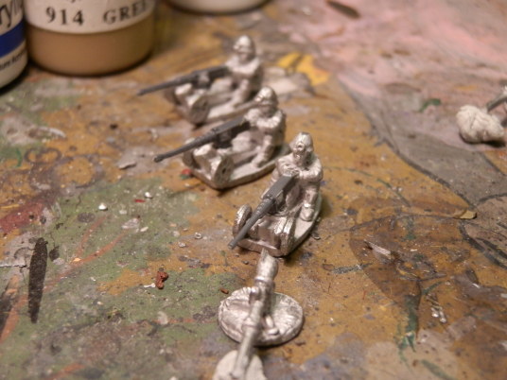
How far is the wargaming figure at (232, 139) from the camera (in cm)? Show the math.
Edge pixels: (155, 162), (271, 88)
Physical size ≈ 2.2 cm
Apparent size = √((271 − 155)² + (162 − 88)²) = 138 px
Focal length ≈ 890 px
Depth = focal length × physical size / apparent size = 890 × 2.2 / 138 = 14.2 cm
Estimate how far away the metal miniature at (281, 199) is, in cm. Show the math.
Edge pixels: (312, 138), (229, 245)
Physical size ≈ 1.9 cm
Apparent size = √((312 − 229)² + (245 − 138)²) = 135 px
Depth = focal length × physical size / apparent size = 890 × 1.9 / 135 = 12.5 cm
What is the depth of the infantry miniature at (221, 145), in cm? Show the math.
Edge pixels: (154, 161), (270, 87)
Physical size ≈ 2.2 cm
Apparent size = √((270 − 154)² + (161 − 87)²) = 138 px
Depth = focal length × physical size / apparent size = 890 × 2.2 / 138 = 14.2 cm
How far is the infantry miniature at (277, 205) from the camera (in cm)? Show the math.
Edge pixels: (312, 139), (229, 245)
Physical size ≈ 1.9 cm
Apparent size = √((312 − 229)² + (245 − 139)²) = 135 px
Depth = focal length × physical size / apparent size = 890 × 1.9 / 135 = 12.5 cm
